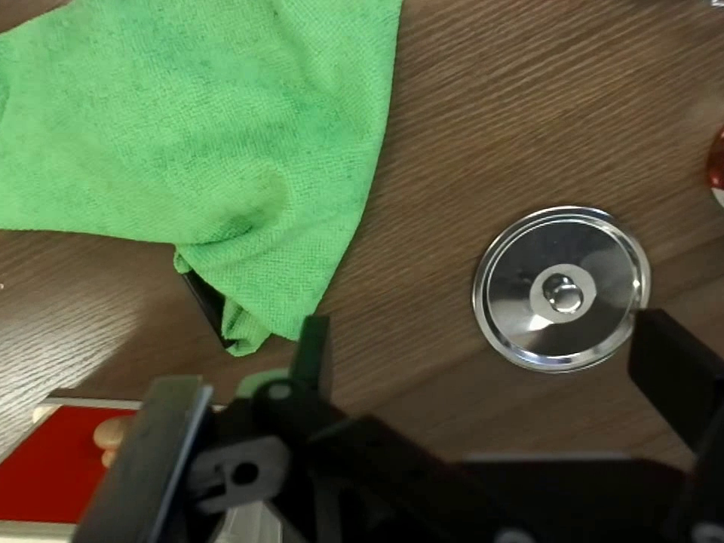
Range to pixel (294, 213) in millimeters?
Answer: 263 mm
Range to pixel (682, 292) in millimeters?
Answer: 304 mm
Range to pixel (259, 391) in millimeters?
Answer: 112 mm
